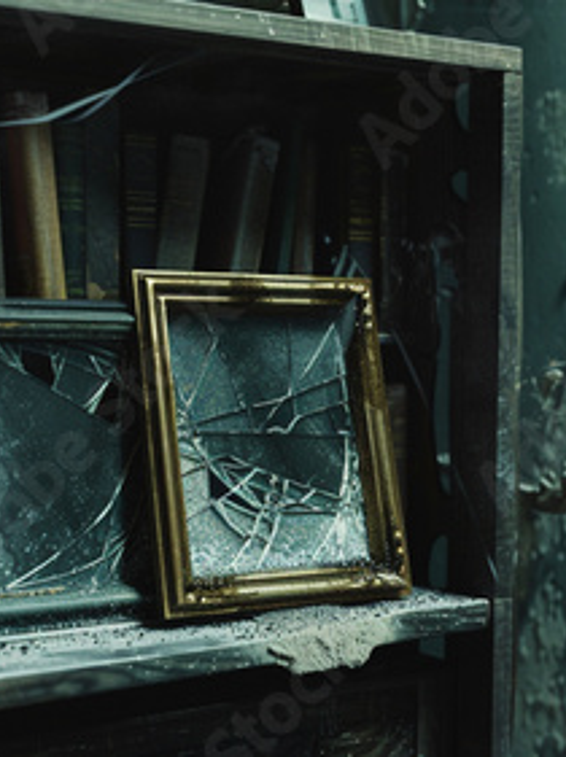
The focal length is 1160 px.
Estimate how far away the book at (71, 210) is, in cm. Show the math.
Edge pixels: (66, 123), (81, 297)
Real size ≈ 21.2 cm
Apparent size = √((81 − 66)² + (297 − 123)²) = 175 px
Depth = focal length × real size ÷ apparent size = 1160 × 21.2 ÷ 175 = 140.5 cm
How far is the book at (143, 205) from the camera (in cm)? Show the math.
Edge pixels: (141, 131), (141, 268)
Real size ≈ 17.4 cm
Apparent size = 268 − 131 = 137 px
Depth = focal length × real size ÷ apparent size = 1160 × 17.4 ÷ 137 = 147.3 cm
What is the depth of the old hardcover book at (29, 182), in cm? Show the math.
Edge pixels: (21, 89), (38, 298)
Real size ≈ 24.7 cm
Apparent size = √((38 − 21)² + (298 − 89)²) = 210 px
Depth = focal length × real size ÷ apparent size = 1160 × 24.7 ÷ 210 = 136.4 cm
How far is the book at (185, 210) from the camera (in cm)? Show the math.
Edge pixels: (191, 135), (173, 269)
Real size ≈ 17.3 cm
Apparent size = √((191 − 173)² + (269 − 135)²) = 135 px
Depth = focal length × real size ÷ apparent size = 1160 × 17.3 ÷ 135 = 148.7 cm
